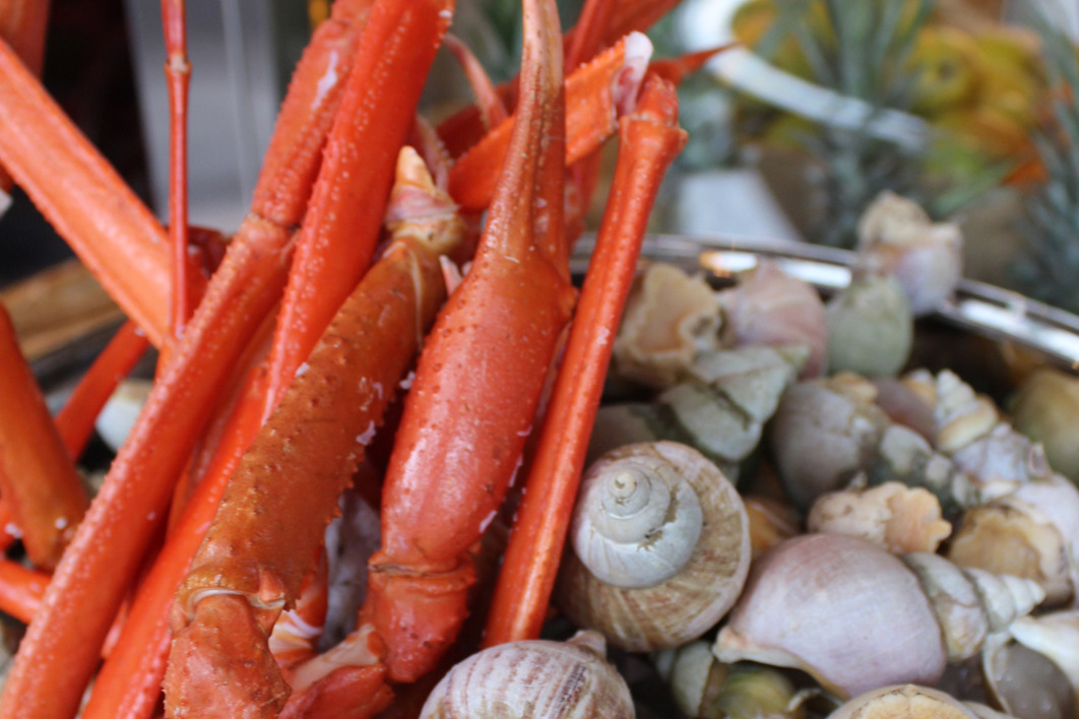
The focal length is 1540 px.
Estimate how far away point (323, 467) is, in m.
0.331
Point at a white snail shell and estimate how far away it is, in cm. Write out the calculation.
Pixel: (835, 615)
Endpoints: (741, 599), (941, 637)
Size in the image = √((941 − 741)² + (637 − 599)²) = 204 px
True size ≈ 4.8 cm
Distance = focal length × true size / size in the image = 1540 × 4.8 / 204 = 36.2 cm
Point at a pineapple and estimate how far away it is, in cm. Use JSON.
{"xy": [863, 66], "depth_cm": 84.6}
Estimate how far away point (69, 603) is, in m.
0.364
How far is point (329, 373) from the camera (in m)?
0.341
